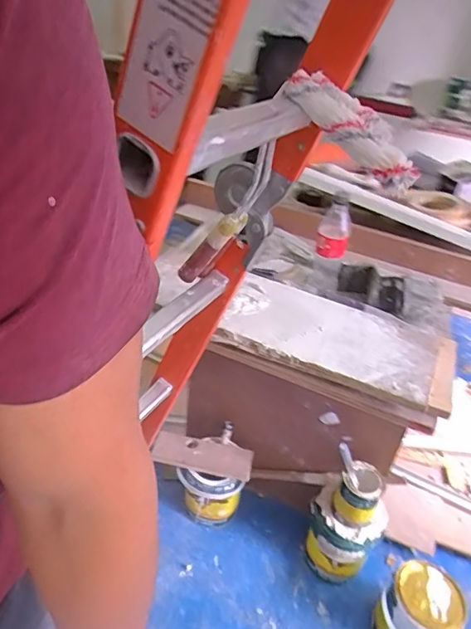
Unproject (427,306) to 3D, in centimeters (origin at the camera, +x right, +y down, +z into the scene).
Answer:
(40.9, -1.7, 102.8)

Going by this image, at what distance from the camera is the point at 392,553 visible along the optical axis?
1.339m

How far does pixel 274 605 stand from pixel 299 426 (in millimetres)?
443

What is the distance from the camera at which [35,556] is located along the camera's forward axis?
317mm

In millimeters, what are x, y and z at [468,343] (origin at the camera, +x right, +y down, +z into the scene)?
(1027, 126, 2120)

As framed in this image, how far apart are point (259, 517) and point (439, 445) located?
2.028 ft

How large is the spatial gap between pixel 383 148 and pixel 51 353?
1.251 feet

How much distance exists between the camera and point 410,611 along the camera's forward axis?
1.057 meters

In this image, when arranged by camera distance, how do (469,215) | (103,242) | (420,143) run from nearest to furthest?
(103,242) → (469,215) → (420,143)

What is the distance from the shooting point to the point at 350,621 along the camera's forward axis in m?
1.200

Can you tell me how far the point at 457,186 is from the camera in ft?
6.329

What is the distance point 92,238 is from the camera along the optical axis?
0.204 m

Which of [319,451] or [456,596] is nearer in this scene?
[456,596]

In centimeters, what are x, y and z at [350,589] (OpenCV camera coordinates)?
(29.8, 71.3, 125.0)

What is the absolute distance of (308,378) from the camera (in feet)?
2.745

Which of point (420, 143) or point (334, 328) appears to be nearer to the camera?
point (334, 328)

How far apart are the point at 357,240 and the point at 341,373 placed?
514 mm

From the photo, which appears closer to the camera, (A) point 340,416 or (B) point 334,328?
(B) point 334,328

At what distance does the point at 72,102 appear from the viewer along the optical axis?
172 millimetres

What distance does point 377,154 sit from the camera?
1.553 feet

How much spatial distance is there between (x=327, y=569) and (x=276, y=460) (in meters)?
0.301

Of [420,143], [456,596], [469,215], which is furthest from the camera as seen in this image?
[420,143]

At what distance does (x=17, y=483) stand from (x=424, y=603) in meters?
1.101
